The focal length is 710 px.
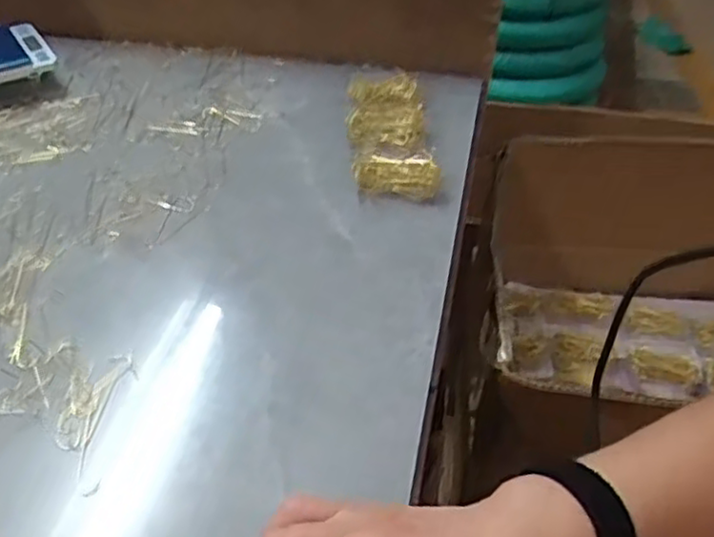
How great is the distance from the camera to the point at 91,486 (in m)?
0.407

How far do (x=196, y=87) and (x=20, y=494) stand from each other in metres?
0.488

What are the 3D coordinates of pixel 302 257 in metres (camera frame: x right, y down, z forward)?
(-0.041, -0.009, 0.538)

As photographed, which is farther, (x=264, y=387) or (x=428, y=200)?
(x=428, y=200)

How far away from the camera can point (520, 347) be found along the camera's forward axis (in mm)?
865

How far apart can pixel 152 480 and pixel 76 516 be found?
0.142ft

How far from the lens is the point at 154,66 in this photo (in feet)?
2.578

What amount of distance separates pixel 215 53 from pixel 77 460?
0.537 meters

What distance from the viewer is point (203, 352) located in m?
0.471

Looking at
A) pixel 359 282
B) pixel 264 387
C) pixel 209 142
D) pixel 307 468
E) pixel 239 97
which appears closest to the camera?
pixel 307 468

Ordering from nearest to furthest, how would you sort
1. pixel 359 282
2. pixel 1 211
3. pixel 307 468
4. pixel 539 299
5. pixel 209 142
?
pixel 307 468 < pixel 359 282 < pixel 1 211 < pixel 209 142 < pixel 539 299

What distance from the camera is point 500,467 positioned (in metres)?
0.688

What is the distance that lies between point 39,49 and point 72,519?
1.829 feet

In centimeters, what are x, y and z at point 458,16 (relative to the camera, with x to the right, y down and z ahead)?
(11.1, -27.8, 78.1)

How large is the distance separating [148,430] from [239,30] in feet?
1.784

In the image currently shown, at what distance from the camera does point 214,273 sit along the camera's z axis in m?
0.527

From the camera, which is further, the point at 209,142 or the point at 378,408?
the point at 209,142

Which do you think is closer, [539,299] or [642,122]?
[539,299]

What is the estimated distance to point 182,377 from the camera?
45.9cm

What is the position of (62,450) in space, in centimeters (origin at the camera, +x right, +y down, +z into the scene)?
(-17.6, 10.9, 42.3)

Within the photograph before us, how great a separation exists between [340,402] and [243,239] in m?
0.174

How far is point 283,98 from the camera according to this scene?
725mm

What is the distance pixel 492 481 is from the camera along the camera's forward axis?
68.7cm
